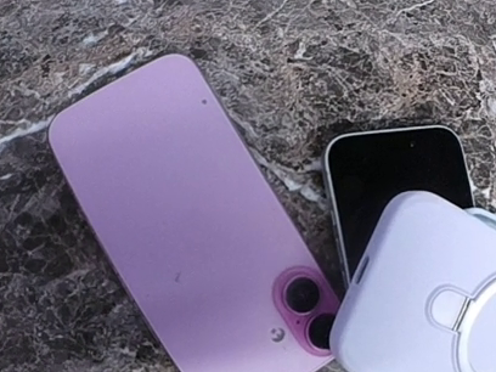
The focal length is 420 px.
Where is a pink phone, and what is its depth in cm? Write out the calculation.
Location: (221, 276)
Edges: (123, 283), (272, 192)
Size in the image = sqrt((272 - 123)^2 + (283 - 192)^2) = 175 px
Physical size: about 6.9 cm
Depth = focal length * physical size / size in the image = 420 * 6.9 / 175 = 16.6 cm
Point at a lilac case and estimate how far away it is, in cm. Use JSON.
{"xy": [455, 316], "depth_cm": 15.4}
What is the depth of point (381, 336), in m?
0.150
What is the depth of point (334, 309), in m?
0.167
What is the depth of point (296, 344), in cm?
16.3
